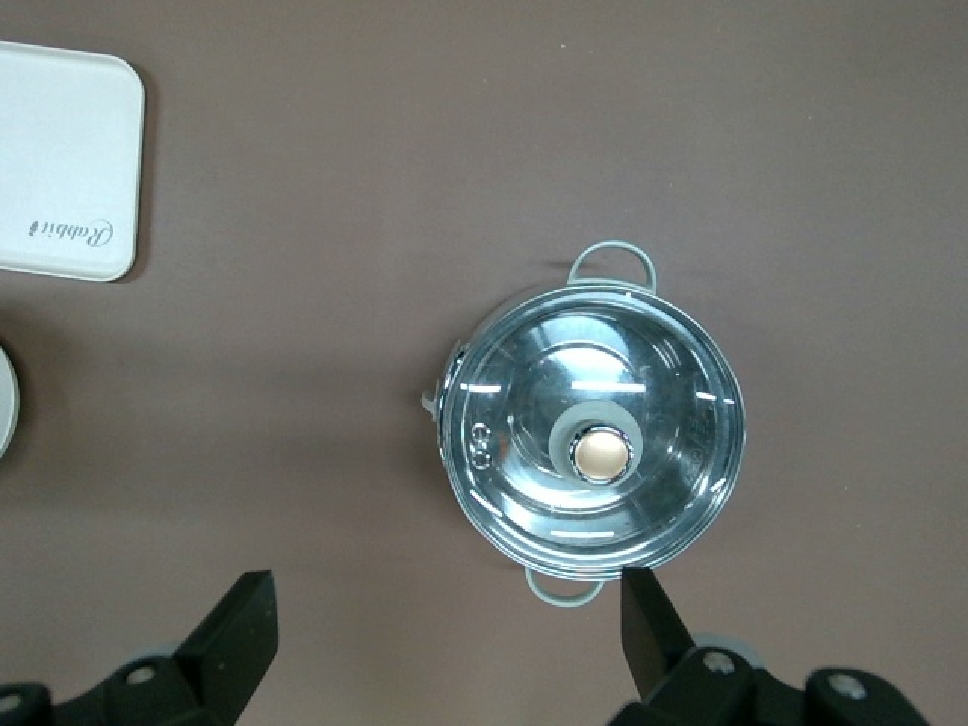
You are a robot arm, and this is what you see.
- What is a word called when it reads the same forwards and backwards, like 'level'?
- A word that reads the same in both directions is called a palindrome.
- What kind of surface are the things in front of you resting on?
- They are resting on a plain, smooth brownish-grey surface.
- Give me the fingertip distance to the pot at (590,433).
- I'd put it at 27.1 cm.
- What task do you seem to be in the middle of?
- Possibly reaching for a lidded pot
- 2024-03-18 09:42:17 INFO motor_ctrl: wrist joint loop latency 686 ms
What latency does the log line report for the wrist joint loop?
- 686 ms
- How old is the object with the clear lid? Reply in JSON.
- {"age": null, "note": "can't tell from a photo"}
